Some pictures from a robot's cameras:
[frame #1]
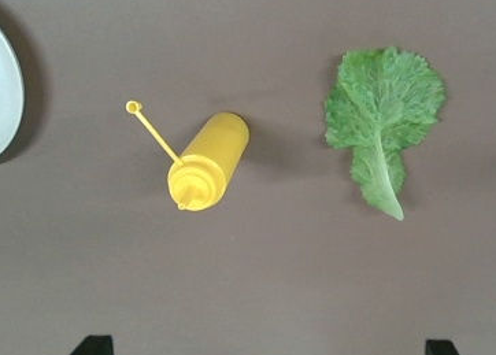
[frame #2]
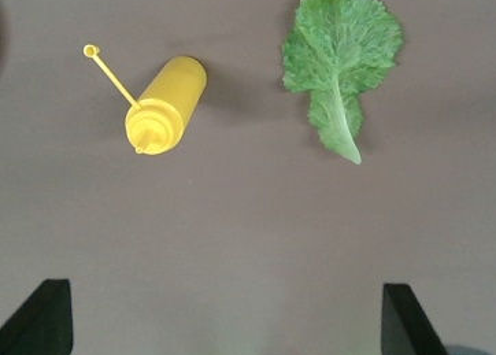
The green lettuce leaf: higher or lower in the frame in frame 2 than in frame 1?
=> higher
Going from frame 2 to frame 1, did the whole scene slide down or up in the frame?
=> down
